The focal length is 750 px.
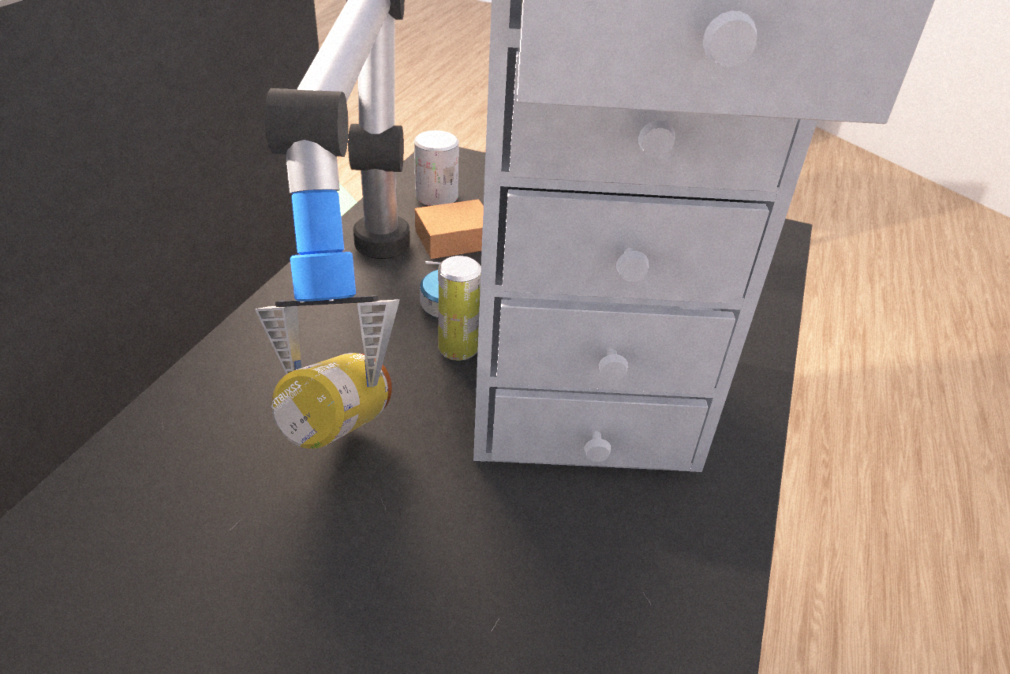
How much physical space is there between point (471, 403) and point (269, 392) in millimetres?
248

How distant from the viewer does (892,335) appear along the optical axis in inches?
103.84

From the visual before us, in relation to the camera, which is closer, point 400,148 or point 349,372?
point 349,372

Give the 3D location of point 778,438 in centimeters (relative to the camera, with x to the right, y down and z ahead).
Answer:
(33.0, 12.2, 90.8)

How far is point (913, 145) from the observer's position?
3629 millimetres

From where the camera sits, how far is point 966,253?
3097 mm

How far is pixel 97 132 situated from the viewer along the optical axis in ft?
3.41

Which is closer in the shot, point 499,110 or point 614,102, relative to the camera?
point 614,102

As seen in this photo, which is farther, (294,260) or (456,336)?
(456,336)

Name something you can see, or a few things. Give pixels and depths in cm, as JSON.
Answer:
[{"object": "can", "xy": [458, 307], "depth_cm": 92.6}]

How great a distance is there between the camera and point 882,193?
347.4 cm

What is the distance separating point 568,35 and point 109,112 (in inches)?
34.35

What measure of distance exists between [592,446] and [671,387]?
10.0 cm

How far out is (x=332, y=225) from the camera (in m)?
0.78

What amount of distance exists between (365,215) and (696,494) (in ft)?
2.08

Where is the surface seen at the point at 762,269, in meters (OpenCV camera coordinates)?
(0.234, -0.061, 0.685)

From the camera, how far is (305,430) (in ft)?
2.48

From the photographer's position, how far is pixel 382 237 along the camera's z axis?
1.14 metres
